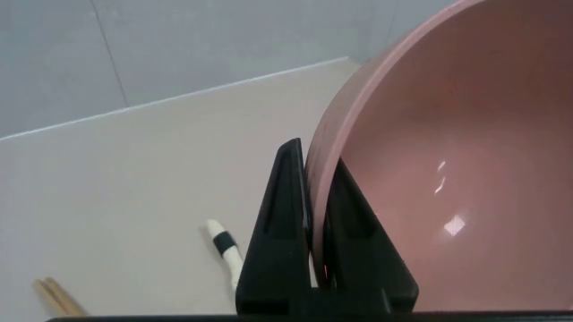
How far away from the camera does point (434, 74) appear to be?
0.395 feet

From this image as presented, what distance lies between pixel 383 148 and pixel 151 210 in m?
0.363

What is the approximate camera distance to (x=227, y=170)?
0.487m

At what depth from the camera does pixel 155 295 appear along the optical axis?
31.7 centimetres

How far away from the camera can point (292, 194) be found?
0.087 m

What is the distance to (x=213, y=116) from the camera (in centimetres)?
60.2

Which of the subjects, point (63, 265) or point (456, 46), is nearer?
point (456, 46)

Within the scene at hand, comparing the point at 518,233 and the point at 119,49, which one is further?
the point at 119,49

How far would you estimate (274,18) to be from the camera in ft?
2.172

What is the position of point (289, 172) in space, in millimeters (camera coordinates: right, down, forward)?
(1, 2, 95)

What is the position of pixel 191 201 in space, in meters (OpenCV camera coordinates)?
(-0.137, 0.053, 0.426)

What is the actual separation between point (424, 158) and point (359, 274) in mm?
100

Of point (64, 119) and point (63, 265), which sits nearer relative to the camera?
point (63, 265)

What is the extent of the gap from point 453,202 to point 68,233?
428 mm

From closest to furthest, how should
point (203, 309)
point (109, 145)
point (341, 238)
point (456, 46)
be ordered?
point (341, 238) < point (456, 46) < point (203, 309) < point (109, 145)

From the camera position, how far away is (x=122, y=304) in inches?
12.10

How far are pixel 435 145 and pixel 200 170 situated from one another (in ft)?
1.306

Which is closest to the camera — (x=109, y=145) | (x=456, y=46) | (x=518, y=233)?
(x=456, y=46)

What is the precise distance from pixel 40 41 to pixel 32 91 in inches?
3.40

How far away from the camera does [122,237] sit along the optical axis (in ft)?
1.215

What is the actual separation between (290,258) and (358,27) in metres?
0.904

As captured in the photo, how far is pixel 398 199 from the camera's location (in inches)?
5.70

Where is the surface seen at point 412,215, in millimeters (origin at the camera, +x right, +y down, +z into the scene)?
(64, 25, 147)
